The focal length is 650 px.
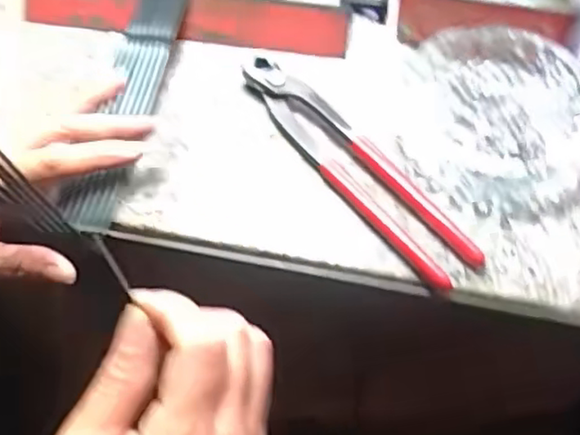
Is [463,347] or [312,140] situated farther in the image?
[463,347]

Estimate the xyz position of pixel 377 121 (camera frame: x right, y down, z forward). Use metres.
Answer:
(0.057, -0.062, 0.417)

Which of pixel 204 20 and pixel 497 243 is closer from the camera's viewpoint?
pixel 497 243

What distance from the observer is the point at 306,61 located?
45.4 cm

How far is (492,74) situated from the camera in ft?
1.384

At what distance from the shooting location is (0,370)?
0.515m

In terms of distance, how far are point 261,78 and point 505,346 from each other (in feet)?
2.157

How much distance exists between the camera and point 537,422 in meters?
0.904

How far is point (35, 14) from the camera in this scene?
1.557ft

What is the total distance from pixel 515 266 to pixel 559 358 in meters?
0.619

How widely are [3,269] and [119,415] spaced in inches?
5.16

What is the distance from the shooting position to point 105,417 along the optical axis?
0.242m

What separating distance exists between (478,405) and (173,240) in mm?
692

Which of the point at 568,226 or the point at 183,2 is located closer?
the point at 568,226

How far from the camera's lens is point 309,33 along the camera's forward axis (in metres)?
0.451

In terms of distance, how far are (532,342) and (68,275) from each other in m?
0.754

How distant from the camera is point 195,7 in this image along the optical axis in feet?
1.474

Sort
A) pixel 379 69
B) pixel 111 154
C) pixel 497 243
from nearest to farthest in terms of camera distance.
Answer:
pixel 111 154 → pixel 497 243 → pixel 379 69

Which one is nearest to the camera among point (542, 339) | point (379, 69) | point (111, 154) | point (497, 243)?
point (111, 154)

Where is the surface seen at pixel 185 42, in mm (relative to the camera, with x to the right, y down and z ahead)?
(-73, -123, 456)

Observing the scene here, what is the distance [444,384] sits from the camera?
93.0cm

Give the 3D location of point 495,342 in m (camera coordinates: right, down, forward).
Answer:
(0.297, 0.180, 0.923)

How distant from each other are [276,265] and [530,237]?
0.150 metres
